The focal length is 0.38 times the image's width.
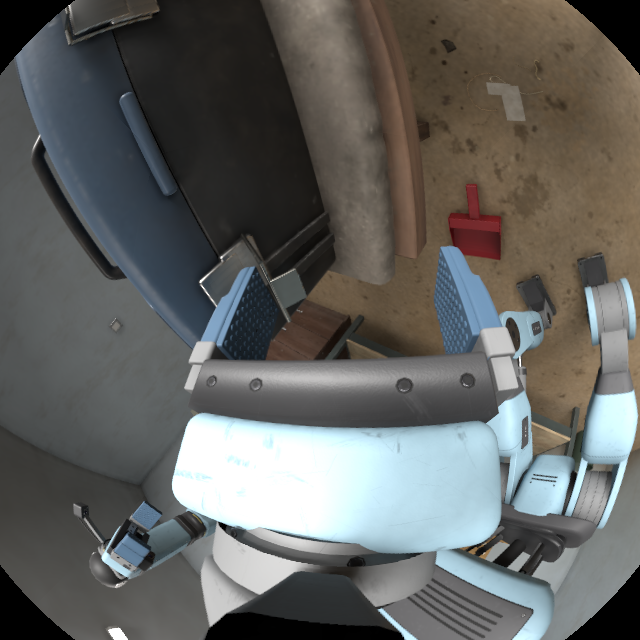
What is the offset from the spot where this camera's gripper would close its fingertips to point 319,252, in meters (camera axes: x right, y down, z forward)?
(-0.016, -0.046, 0.104)

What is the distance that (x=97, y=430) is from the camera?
1297mm

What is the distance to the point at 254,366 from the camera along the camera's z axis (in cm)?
7.5

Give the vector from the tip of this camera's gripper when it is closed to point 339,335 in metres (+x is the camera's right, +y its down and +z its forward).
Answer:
(0.135, 0.141, 1.745)

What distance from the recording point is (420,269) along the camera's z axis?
113.3cm

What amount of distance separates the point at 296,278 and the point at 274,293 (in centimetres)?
1.6

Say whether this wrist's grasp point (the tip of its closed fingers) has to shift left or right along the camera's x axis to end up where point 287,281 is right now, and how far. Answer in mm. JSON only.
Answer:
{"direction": "left", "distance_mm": 35}

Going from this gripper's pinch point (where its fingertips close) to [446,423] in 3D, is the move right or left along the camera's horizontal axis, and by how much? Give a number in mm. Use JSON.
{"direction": "right", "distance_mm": 17}

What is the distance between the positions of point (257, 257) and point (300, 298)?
0.039 m

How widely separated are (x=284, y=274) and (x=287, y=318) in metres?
0.034

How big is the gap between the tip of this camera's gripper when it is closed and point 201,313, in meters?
0.104

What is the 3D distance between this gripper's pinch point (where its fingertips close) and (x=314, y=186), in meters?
0.129

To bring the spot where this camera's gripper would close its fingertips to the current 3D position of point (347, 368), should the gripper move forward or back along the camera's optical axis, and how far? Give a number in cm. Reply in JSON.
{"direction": "back", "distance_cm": 6.2}

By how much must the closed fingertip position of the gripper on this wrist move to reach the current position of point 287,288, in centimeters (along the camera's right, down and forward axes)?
(-3.5, 0.2, 1.5)

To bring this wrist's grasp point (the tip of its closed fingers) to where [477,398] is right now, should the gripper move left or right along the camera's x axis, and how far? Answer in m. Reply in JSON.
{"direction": "right", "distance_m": 0.025}

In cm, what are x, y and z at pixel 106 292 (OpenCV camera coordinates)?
(-146.5, -18.9, 120.6)

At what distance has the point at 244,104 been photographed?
11.4cm

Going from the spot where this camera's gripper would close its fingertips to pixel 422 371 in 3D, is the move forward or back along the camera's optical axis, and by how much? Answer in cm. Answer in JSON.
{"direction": "back", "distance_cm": 6.8}

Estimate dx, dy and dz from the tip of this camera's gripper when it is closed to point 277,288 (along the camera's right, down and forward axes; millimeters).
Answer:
(-41, 2, 12)

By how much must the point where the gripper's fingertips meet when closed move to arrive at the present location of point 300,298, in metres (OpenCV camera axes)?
(-0.028, 0.007, 0.025)
